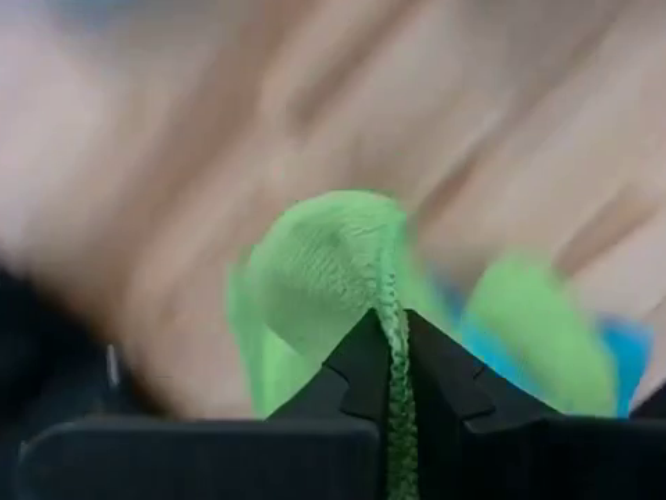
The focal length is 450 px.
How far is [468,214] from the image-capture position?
1.003ft

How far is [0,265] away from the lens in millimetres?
333

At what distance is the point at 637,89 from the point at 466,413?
31.5cm

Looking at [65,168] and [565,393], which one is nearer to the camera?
[565,393]

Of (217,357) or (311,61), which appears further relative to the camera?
(217,357)

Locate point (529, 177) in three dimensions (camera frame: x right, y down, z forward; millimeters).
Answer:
(133, -49, 298)

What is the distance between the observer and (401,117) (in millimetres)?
296

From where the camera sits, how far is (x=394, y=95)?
29.4 centimetres

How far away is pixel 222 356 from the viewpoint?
13.37 inches

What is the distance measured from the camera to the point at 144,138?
0.310 m

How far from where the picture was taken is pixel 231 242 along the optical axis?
32.1 cm

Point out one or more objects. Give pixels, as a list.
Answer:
- green towel (385, 284)

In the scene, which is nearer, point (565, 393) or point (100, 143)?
point (565, 393)

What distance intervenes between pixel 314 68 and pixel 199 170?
0.338 ft

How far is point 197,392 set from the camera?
13.67 inches

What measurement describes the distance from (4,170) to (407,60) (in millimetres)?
285

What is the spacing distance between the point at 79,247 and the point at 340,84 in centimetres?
21.7

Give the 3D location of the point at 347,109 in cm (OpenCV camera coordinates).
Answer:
(1.0, -9.3, 29.8)
